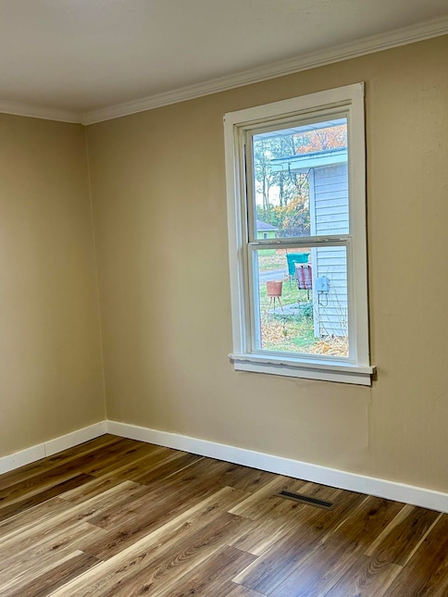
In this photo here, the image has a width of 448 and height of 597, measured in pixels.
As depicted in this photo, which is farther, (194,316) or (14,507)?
(194,316)

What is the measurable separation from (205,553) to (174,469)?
104 centimetres

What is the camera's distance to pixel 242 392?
368cm

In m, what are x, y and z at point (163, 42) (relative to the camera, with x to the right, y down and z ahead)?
(-0.29, -1.21, 2.75)

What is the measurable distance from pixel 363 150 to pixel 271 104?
64cm

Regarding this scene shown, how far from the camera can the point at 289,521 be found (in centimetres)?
296

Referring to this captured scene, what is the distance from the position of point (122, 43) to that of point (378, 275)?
5.62 feet

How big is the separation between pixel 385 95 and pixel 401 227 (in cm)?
66

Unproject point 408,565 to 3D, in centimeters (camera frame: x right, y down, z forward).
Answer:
(79, 115, 251)

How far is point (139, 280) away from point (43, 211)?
82 centimetres

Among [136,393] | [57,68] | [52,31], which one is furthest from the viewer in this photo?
[136,393]

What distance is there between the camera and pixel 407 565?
251 cm

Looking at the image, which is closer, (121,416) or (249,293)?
(249,293)

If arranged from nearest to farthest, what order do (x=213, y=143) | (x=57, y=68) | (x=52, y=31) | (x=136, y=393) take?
(x=52, y=31), (x=57, y=68), (x=213, y=143), (x=136, y=393)

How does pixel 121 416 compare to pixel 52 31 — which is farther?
pixel 121 416

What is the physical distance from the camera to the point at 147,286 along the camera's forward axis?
13.3ft

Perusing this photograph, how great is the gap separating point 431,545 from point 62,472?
226 centimetres

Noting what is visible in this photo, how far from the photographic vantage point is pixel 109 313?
171 inches

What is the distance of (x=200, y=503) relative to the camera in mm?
3202

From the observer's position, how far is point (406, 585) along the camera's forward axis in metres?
2.37

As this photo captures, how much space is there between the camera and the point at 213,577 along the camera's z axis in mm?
2497

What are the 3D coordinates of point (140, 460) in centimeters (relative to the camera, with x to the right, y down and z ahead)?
(-57, 109, 388)

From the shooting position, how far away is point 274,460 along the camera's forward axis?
3574 mm
